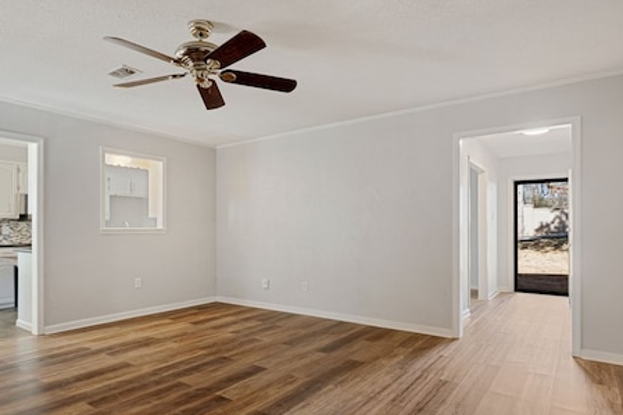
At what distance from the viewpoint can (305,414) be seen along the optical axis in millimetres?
2504

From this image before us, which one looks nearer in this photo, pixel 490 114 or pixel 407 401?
pixel 407 401

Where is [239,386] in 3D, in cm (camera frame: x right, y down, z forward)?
(-55, 135, 290)

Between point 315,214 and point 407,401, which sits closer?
point 407,401

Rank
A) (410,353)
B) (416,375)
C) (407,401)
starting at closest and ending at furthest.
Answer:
(407,401), (416,375), (410,353)

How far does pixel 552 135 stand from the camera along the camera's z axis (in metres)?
6.06

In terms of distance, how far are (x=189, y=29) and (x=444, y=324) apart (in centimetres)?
378

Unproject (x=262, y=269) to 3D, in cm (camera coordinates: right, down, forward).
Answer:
(-75, 95, 595)

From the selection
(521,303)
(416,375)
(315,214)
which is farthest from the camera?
(521,303)

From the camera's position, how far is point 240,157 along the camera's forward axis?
6.29 meters

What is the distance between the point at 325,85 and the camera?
154 inches

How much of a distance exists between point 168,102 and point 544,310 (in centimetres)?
581

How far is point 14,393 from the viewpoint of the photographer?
260 cm

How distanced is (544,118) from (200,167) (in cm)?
455

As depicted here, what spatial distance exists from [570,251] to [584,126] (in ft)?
3.78

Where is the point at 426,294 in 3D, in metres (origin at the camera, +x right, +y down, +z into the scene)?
(1.27, 0.99, 4.59)

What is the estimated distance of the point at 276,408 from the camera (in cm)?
256

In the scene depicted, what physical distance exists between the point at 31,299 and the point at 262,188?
3328 mm

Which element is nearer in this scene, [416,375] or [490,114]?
[416,375]

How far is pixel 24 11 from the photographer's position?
241 cm

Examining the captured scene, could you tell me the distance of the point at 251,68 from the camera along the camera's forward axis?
3438 millimetres

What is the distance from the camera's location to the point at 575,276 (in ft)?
12.8

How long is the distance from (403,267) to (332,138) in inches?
74.9
